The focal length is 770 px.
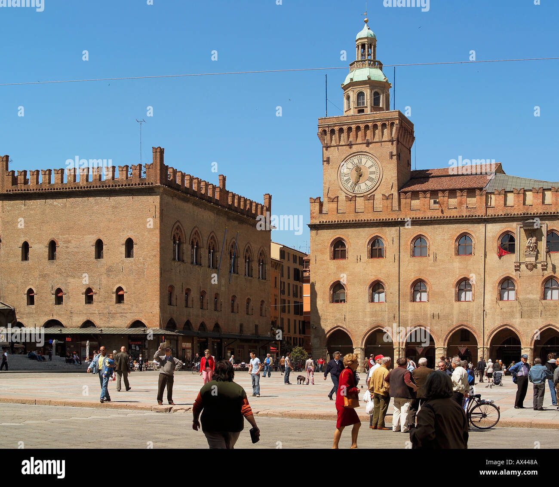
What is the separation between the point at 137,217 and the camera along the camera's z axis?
162 feet

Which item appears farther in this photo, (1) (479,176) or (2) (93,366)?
(1) (479,176)

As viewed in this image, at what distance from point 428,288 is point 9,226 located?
1107 inches

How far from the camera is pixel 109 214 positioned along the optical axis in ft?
163

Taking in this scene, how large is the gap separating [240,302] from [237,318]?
1351 mm

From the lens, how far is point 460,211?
1966 inches

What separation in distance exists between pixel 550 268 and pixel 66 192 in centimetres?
3114

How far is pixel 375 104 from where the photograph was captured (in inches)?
2249

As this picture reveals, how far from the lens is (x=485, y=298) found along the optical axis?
48.8m

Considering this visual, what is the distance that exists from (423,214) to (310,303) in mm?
9697

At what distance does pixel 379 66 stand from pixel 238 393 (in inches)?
1861

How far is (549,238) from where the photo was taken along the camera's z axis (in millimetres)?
48000

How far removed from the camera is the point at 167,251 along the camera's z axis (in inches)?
1960

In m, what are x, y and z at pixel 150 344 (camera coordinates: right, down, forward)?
(-7.96, 6.23, 47.75)

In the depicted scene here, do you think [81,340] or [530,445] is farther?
[81,340]

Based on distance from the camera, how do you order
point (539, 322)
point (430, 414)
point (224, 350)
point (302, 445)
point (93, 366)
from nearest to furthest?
point (430, 414) < point (302, 445) < point (93, 366) < point (539, 322) < point (224, 350)

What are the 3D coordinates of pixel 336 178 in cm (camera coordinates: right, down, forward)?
(414, -466, 5569)

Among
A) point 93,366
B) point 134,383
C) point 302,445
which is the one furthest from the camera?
point 134,383

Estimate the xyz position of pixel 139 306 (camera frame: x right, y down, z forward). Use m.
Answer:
(-8.80, 3.99, 48.59)

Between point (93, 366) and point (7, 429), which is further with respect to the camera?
point (93, 366)

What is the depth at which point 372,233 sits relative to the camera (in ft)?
170

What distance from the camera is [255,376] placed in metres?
23.6

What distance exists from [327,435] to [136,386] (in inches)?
619
